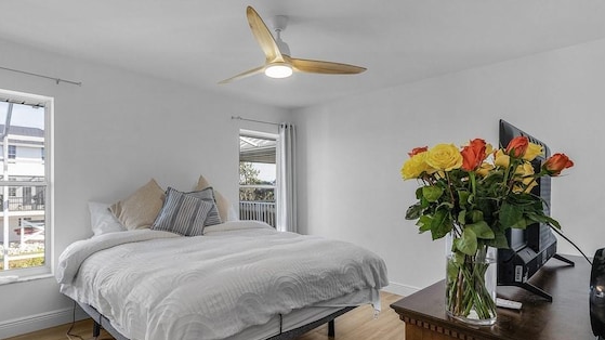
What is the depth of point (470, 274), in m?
0.957
